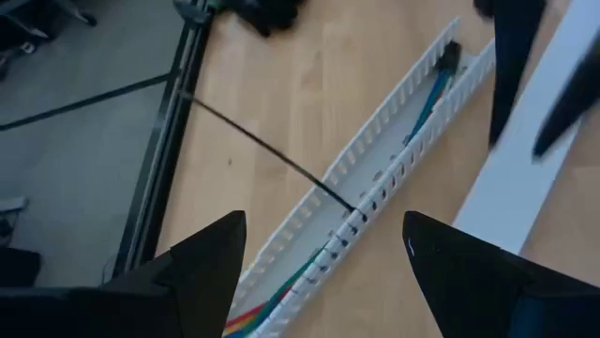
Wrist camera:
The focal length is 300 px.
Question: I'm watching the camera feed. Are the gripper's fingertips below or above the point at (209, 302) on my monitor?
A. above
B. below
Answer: A

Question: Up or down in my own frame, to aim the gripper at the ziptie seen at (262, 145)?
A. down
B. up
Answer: A

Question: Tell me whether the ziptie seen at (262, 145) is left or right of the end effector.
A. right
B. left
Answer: B

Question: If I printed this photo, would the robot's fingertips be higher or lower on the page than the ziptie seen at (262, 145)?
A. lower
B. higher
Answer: A

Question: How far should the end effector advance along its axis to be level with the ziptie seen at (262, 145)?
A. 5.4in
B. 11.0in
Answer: B

